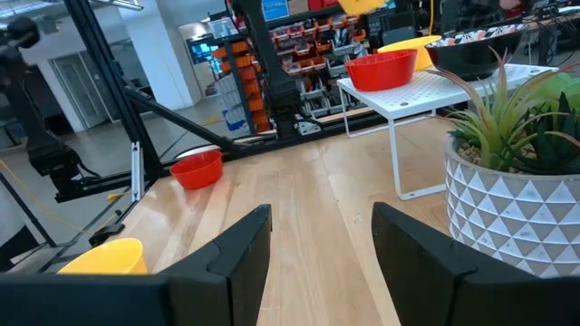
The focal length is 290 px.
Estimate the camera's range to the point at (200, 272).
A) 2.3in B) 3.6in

A

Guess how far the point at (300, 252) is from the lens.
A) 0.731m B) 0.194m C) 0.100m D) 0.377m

D

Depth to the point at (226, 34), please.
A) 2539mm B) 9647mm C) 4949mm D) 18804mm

A

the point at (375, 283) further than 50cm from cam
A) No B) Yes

A

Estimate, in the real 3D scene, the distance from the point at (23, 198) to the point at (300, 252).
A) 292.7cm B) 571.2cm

A

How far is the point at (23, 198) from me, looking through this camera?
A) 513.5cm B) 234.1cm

B

